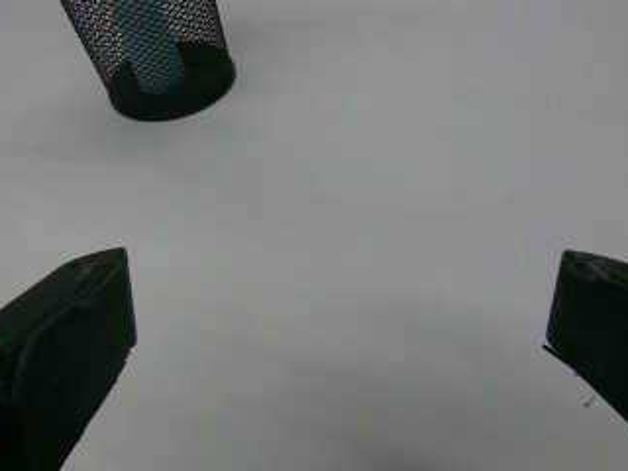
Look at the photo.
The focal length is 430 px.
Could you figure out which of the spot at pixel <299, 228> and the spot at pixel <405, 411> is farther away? the spot at pixel <299, 228>
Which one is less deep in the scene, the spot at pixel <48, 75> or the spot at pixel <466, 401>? the spot at pixel <466, 401>
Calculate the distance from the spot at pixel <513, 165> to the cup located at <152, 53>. 7.7 inches
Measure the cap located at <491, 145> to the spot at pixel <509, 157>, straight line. I don't see any cap in this image.
